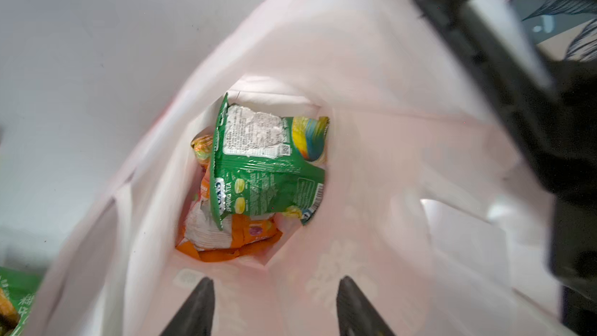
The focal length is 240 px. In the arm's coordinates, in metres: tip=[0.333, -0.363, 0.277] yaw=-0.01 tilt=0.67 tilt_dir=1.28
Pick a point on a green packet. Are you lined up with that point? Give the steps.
Green packet: at (267, 171)
Where the gripper would land if lowered vertically: (236, 225)
Offset right in the image ≈ 0.034 m
Offset up in the image ≈ 0.059 m
Image right, in the arm's axes = (cos(yaw), sin(yaw)) = (cos(-0.01), sin(-0.01)) = (1.000, -0.010)
Image up, in the arm's axes = (-sin(yaw), cos(yaw)) = (0.010, 1.000)
Move = offset right × image right + offset up × image up = 0.034 × (1.000, -0.010) + 0.059 × (0.010, 1.000) = (0.035, 0.059) m
Goal = tip + move = (0.333, -0.363) + (0.035, 0.059) = (0.368, -0.304) m
Distance to move = √(0.035² + 0.059²) = 0.069 m
Lined up (within 0.02 m)? 0.069 ≥ 0.02, so no
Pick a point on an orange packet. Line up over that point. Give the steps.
Orange packet: at (230, 244)
Where the gripper would land if lowered vertically: (236, 225)
Offset right in the image ≈ -0.007 m
Offset up in the image ≈ -0.021 m
Image right, in the arm's axes = (cos(yaw), sin(yaw)) = (cos(-0.01), sin(-0.01)) = (1.000, -0.010)
Image up, in the arm's axes = (-sin(yaw), cos(yaw)) = (0.010, 1.000)
Move = offset right × image right + offset up × image up = -0.007 × (1.000, -0.010) + (-0.021) × (0.010, 1.000) = (-0.007, -0.021) m
Goal = tip + move = (0.333, -0.363) + (-0.007, -0.021) = (0.326, -0.384) m
Distance to move = √((-0.007)² + (-0.021)²) = 0.022 m
Already lined up (within 0.02 m)? 0.022 ≥ 0.02, so no
